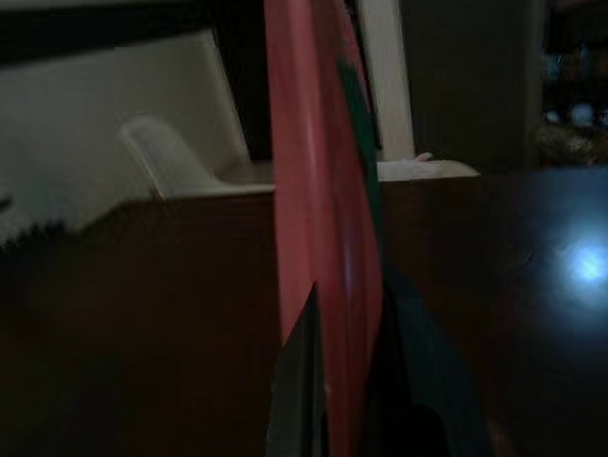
How far does the camera sit from the surface at (302, 384) (centimetres)? Return JSON.
Answer: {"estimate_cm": 7.1}
Judging by depth only, is the surface at (552, 246) nearer to the viewer than the surface at (275, 403)? Return JSON.
Answer: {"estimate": false}
Tell me the distance from the camera to the surface at (296, 380). Answer in centimetres. Return JSON.
Answer: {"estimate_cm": 7.2}
